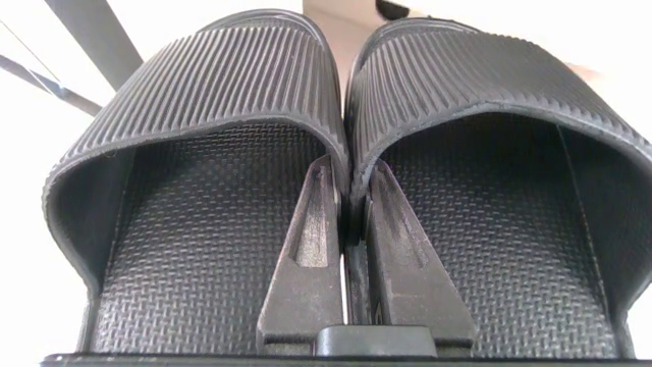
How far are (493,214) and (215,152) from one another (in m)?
0.116

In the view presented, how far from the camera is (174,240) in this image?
126mm

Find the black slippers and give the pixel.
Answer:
[239,97]

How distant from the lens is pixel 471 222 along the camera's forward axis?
131mm

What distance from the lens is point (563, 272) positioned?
0.124 m

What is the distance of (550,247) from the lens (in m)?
0.127

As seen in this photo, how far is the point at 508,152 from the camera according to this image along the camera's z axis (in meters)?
0.136

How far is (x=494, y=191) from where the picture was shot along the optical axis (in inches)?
5.30

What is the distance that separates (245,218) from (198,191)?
0.023 meters

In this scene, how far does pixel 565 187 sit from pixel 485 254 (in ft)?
0.143

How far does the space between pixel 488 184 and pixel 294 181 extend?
79 millimetres

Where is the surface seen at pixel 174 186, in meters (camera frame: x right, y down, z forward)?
(-0.060, 0.001, 0.135)

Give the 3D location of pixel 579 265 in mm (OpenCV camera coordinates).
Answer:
(97, 31, 124)

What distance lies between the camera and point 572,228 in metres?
0.128

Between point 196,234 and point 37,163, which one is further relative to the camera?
point 37,163

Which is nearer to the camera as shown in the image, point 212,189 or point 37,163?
point 212,189

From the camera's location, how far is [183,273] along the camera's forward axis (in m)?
0.122

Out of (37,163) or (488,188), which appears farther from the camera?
(37,163)
